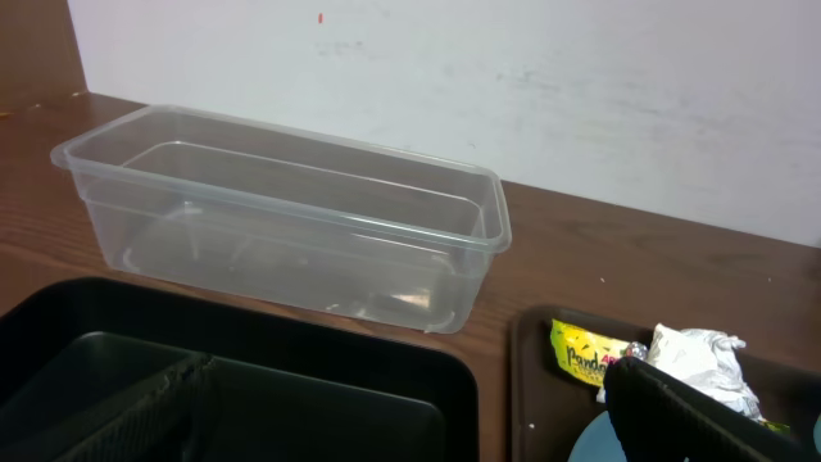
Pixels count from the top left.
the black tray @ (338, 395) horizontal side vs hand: left
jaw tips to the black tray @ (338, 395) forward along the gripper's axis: 12.3 cm
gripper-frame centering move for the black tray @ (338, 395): left by 4.8 cm and down by 14.0 cm
